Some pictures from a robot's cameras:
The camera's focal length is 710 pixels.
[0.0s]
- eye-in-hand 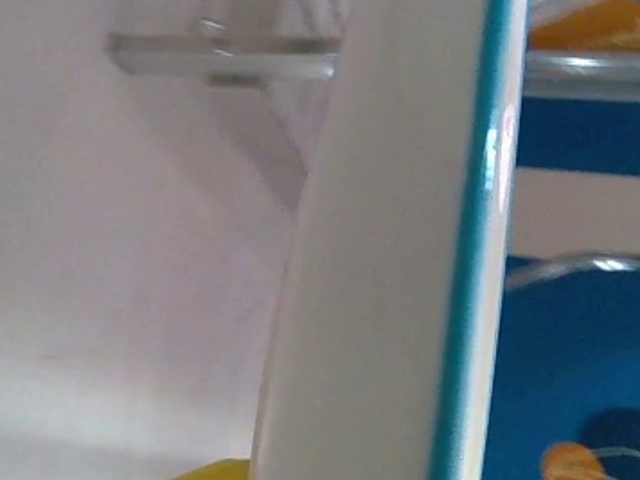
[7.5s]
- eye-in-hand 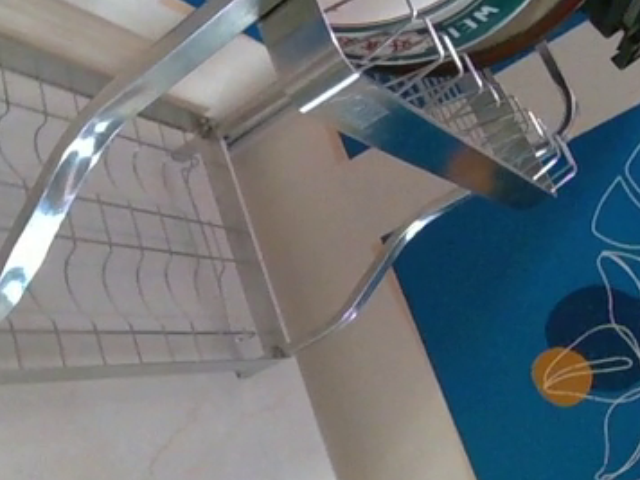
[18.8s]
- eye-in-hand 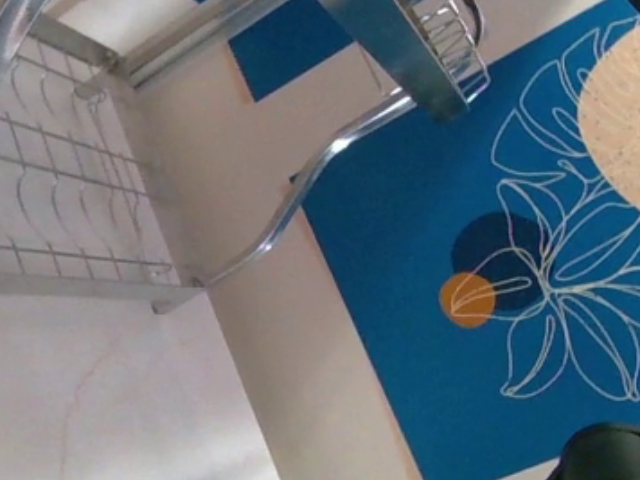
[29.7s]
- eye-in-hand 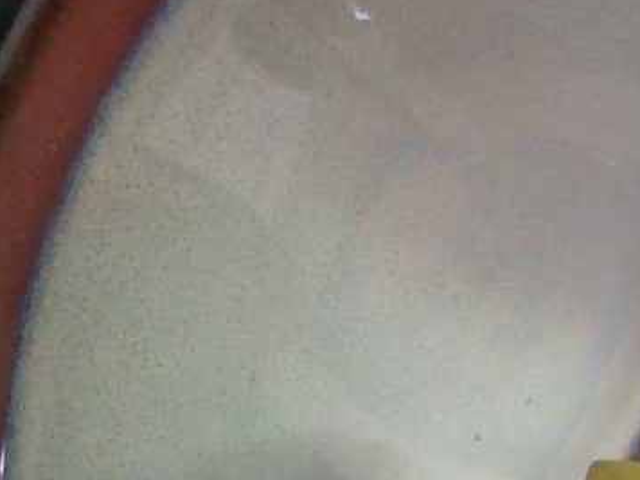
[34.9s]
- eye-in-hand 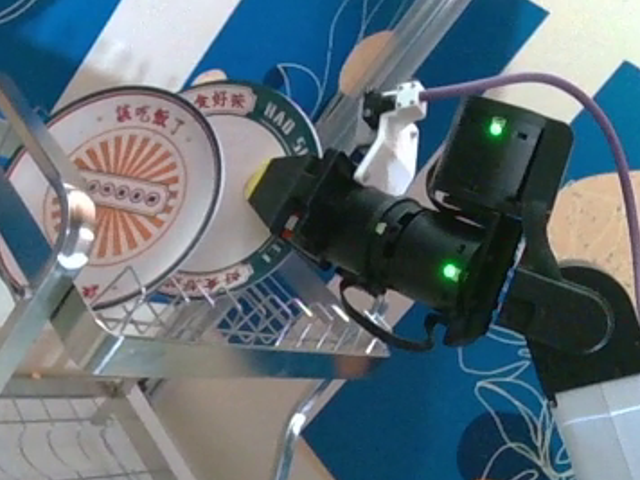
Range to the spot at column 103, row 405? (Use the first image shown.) 13.6 inches
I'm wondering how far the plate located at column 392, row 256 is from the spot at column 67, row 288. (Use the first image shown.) 10.9 inches
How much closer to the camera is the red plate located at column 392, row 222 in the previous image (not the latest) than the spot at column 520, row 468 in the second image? 25.2 inches
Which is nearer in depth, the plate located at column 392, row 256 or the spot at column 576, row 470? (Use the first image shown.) the plate located at column 392, row 256
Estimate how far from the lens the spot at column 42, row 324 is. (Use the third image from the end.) 21.9 inches
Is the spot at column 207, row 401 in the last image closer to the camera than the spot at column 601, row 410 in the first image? no
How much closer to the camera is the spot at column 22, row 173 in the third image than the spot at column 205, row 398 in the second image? 4.3 inches
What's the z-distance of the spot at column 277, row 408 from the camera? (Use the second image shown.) 30.1 inches
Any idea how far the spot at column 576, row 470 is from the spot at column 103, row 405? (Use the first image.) 22.3 inches
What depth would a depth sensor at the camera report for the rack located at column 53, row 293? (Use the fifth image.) 15.9 inches
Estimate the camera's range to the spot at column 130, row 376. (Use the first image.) 14.5 inches
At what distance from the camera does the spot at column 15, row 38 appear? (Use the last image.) 23.8 inches
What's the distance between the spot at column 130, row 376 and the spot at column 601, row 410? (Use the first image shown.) 22.2 inches
